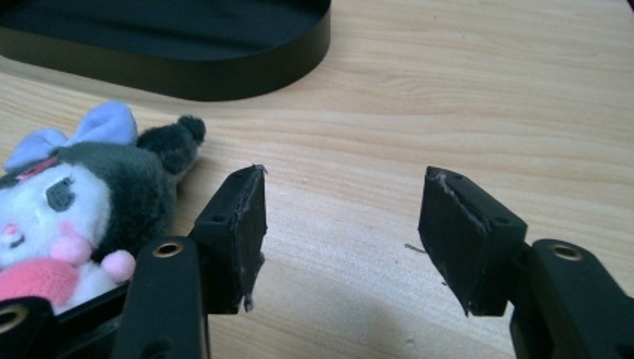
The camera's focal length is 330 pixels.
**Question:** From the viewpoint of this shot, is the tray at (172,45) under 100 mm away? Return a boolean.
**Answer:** false

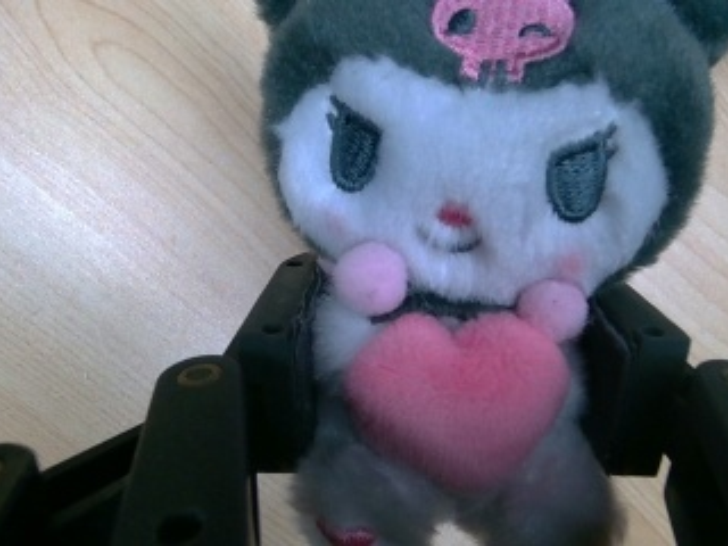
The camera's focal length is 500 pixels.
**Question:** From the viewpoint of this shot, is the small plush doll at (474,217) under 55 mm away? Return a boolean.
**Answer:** false

